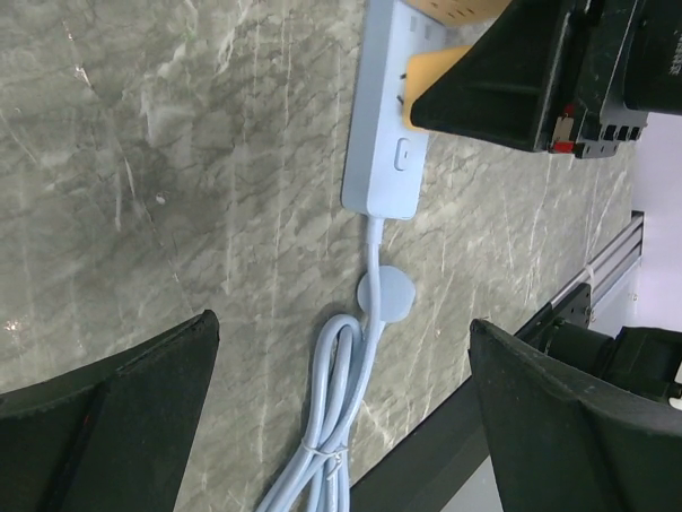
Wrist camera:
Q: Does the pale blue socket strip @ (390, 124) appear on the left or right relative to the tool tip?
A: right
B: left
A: A
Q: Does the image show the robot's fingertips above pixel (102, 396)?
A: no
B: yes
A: B
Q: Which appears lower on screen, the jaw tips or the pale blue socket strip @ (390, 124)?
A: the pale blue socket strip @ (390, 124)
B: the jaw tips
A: B
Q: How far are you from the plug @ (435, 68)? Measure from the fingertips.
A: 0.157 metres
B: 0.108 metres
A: A
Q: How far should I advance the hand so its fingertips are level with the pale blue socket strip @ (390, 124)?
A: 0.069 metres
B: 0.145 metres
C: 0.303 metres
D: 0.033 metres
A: B
